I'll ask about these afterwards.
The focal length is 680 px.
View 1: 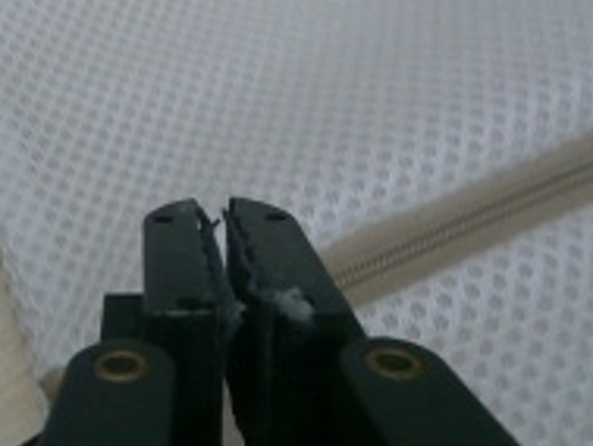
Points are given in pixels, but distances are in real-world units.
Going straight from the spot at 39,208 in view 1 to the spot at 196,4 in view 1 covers 7 centimetres.
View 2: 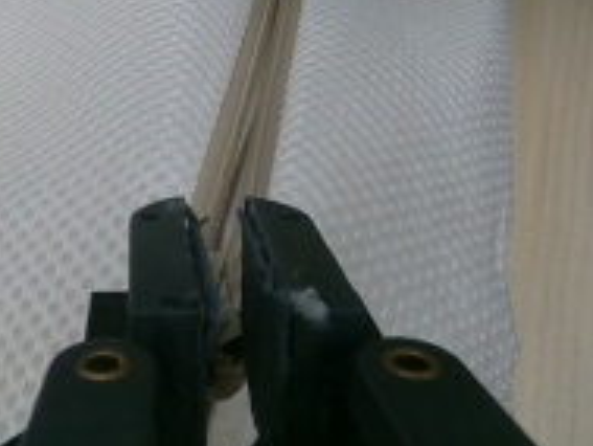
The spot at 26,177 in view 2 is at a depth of 17 centimetres.
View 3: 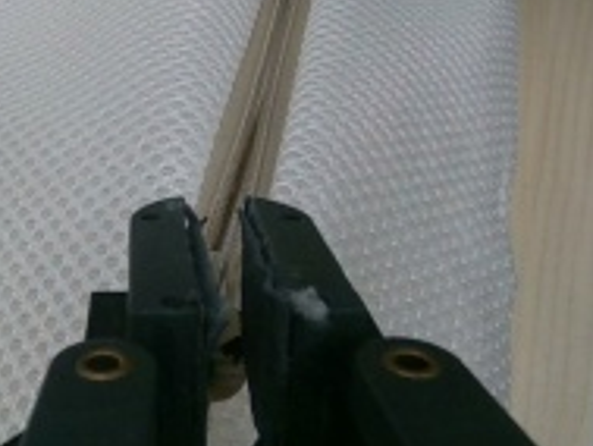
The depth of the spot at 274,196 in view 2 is 17 centimetres.
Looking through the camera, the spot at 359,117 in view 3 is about 19 centimetres away.
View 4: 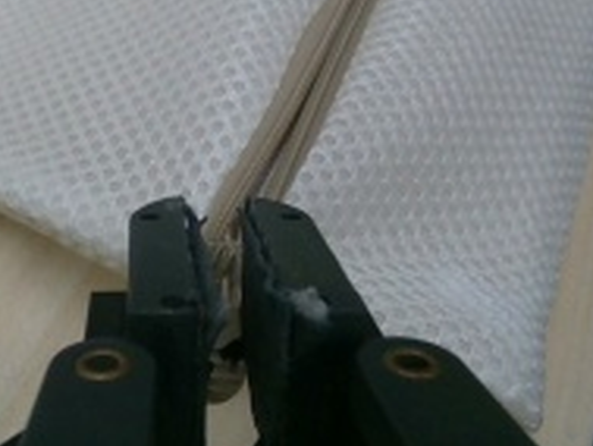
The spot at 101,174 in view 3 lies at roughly 17 centimetres from the camera.
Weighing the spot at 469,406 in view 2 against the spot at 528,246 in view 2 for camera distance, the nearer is the spot at 469,406 in view 2.
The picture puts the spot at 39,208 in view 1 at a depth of 14 centimetres.
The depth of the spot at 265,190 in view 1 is 15 centimetres.
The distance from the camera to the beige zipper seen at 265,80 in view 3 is 20 centimetres.
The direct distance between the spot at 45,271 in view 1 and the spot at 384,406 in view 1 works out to 9 centimetres.
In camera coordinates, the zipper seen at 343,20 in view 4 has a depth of 18 centimetres.
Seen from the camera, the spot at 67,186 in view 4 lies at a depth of 15 centimetres.
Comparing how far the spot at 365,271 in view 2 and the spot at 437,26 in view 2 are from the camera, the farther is the spot at 437,26 in view 2.
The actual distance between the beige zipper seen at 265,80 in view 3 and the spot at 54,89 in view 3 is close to 6 centimetres.
